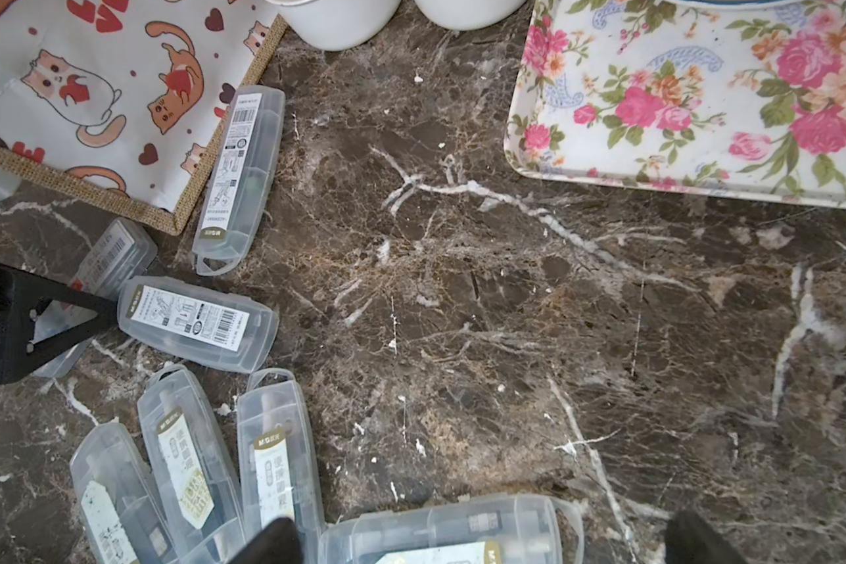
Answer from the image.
1. Does the bag at (114, 31) appear to the left of the jaws? (yes/no)
yes
2. Relative to the labelled case at (119, 502), is the bag at (114, 31) up or down in the image?
up
3. Which side of the labelled case at (119, 502) are the jaws on in the picture, left or right?
right
4. Advancing 300 mm: do the gripper fingertips pass the labelled case at (119, 502)? (yes/no)
yes
5. moving the gripper 400 mm forward: do the fingertips end up past the bag at (114, 31)? (yes/no)
yes
